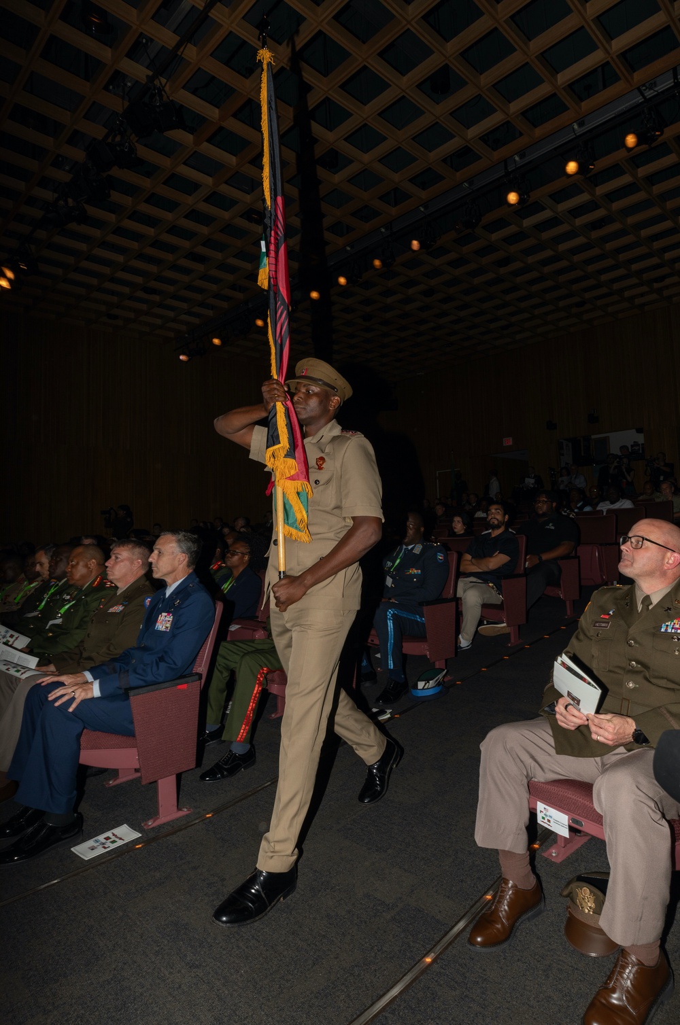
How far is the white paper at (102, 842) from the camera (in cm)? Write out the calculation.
Edge pixels: (77, 855), (133, 829)
Actual size ~ 22.5 cm
Apparent size = sqrt((133 - 77)**2 + (855 - 829)**2) = 62 px
Focal length ~ 590 px
Distance from the camera = focal length * actual size / apparent size = 590 * 22.5 / 62 = 214.1 cm
